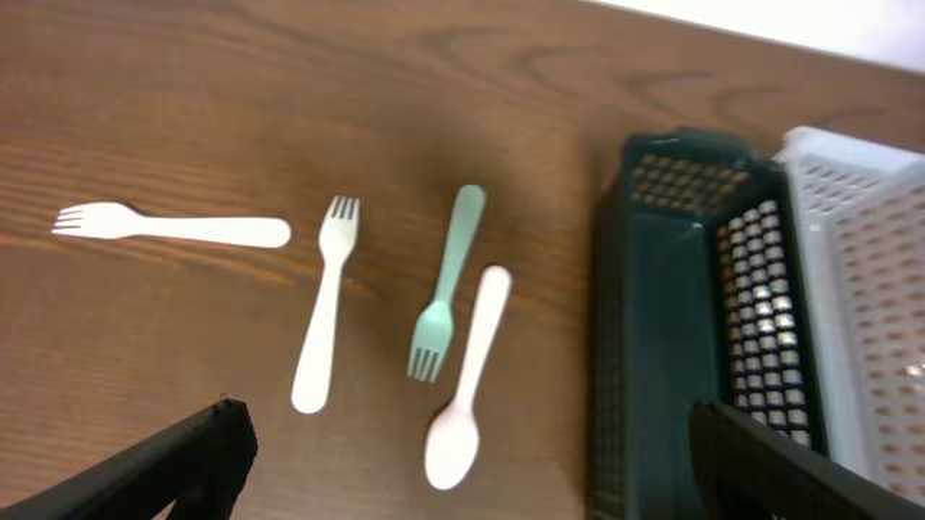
Q: What forward advance puts the fingertips level with the white utensil handle at (315, 360)?
A: 18.6 cm
B: 36.3 cm
A: A
Q: Which is in closer range of the fingertips, the teal fork at (431, 338) or the white fork at (341, 221)?
A: the teal fork
B: the white fork
A: A
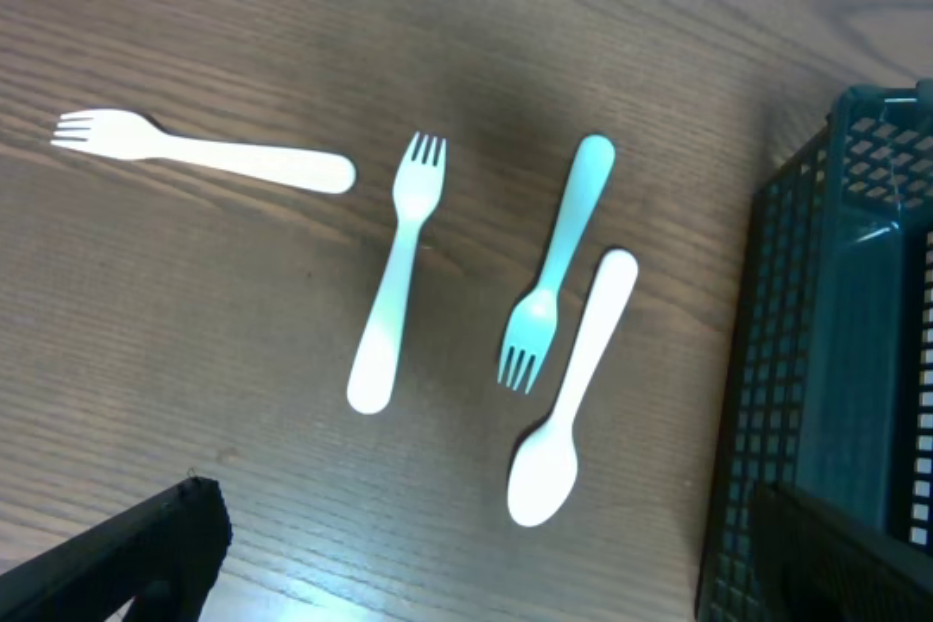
Q: What forward advance puts the fingertips level with the white spoon at (543, 465)?
A: 30.8 cm
B: 15.7 cm
C: 117.8 cm
D: 60.2 cm
A: B
Q: Which is in closer range of the fingertips, the white utensil handle at (617, 275) or the white fork at (106, 132)?
A: the white utensil handle
B: the white fork
A: A
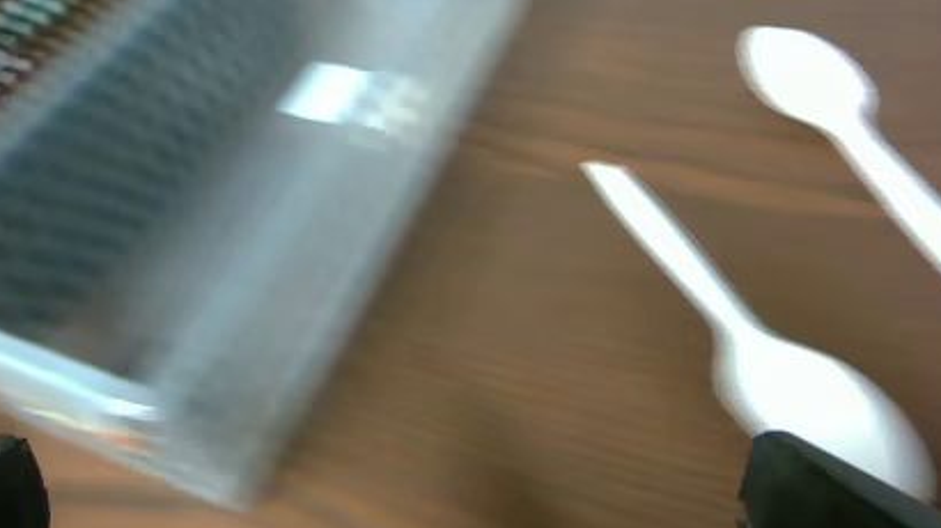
Q: What forward advance puts the fingertips level with the white spoon at (806, 79)?
A: 27.0 cm
B: 18.3 cm
A: A
